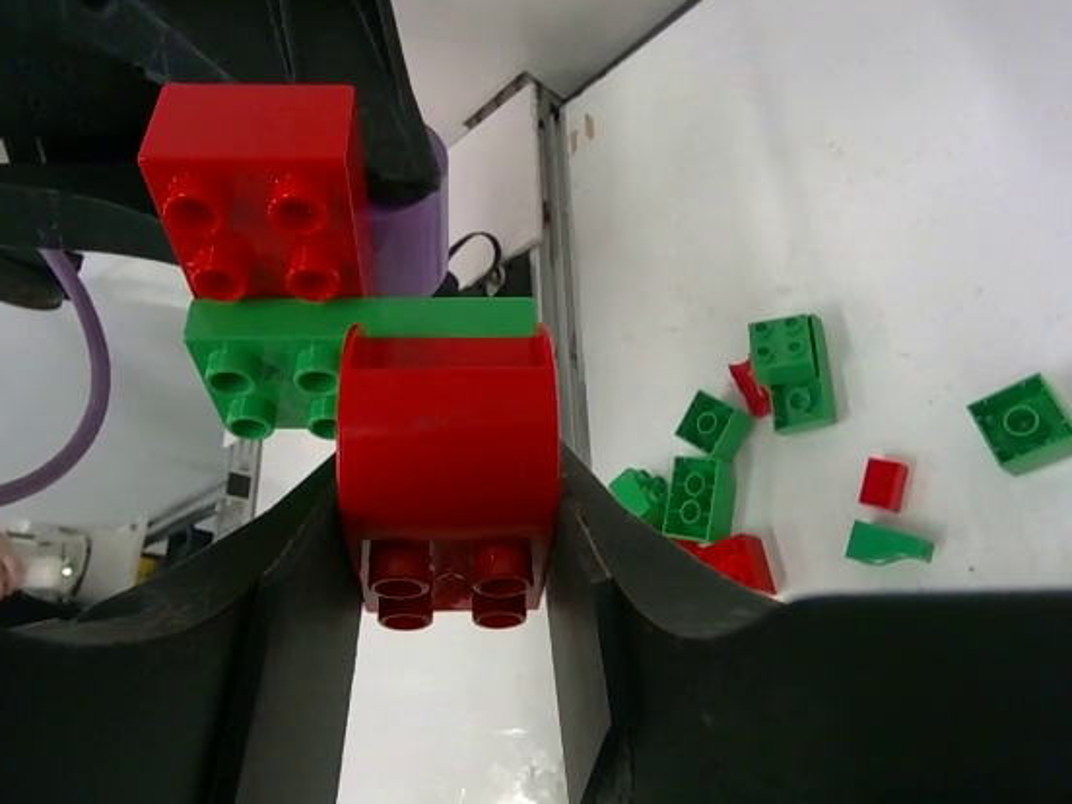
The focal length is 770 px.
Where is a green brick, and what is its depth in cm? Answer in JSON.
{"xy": [1028, 426], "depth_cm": 32.6}
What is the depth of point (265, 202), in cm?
12.2
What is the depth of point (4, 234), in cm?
20.9
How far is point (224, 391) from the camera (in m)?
0.142
